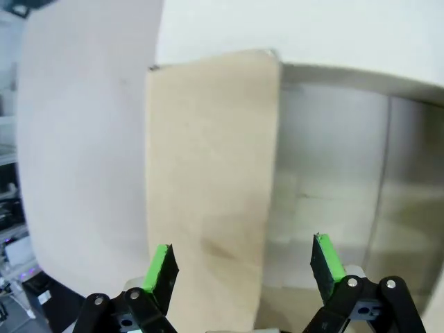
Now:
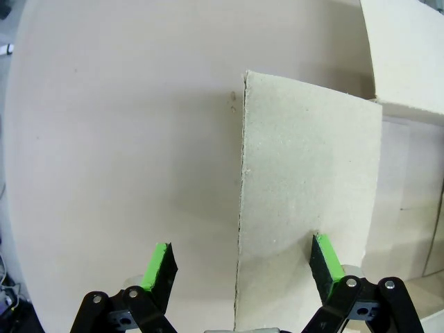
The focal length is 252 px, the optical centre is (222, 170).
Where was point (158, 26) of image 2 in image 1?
[88, 35]
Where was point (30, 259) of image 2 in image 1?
[27, 202]
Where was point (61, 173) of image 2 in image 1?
[41, 140]
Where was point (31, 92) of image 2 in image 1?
[29, 87]
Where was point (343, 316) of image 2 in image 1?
on the gripper
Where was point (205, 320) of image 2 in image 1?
[119, 265]
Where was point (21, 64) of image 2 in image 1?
[24, 68]
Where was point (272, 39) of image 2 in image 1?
[155, 28]
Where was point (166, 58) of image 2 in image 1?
[90, 58]
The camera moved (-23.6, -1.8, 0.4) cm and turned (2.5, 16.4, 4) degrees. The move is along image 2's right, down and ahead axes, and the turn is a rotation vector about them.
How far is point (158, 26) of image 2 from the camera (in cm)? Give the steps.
Match in image 1: (88, 35)
Lens distortion: too large to triangulate
Depth by eye ≈ 24.9 cm
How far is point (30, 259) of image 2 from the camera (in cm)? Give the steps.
Match in image 1: (27, 202)
Lens distortion: too large to triangulate
Depth by eye ≈ 29.2 cm
